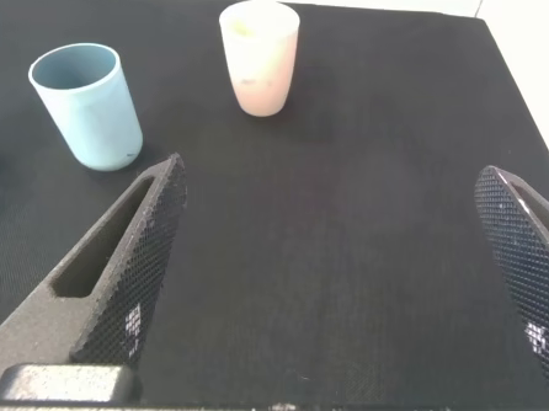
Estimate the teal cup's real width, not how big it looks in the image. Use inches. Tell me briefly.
Best guess: 2.7 inches.

